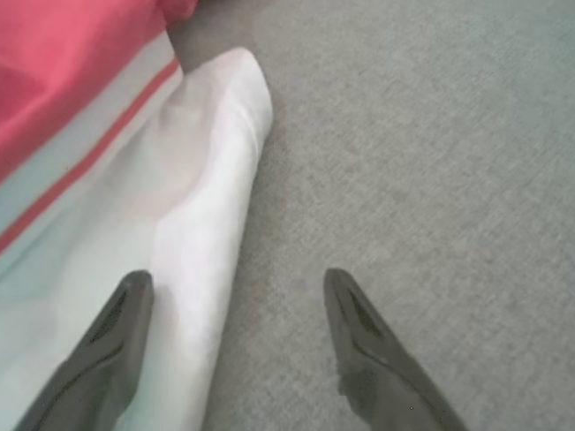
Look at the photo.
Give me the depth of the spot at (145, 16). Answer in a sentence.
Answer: In this image, the depth of the spot at (145, 16) is roughly 139 mm.
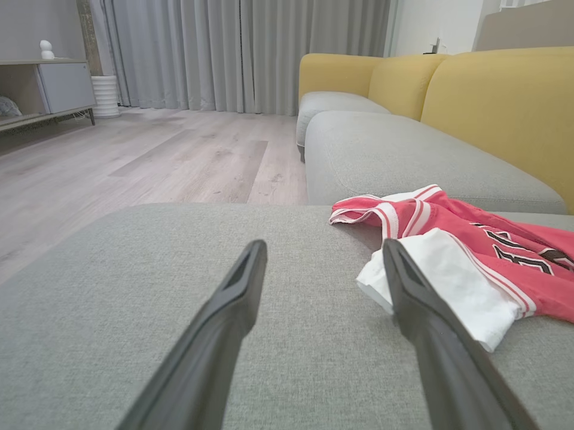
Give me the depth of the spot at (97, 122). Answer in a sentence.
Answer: In this image, the depth of the spot at (97, 122) is roughly 2758 mm.
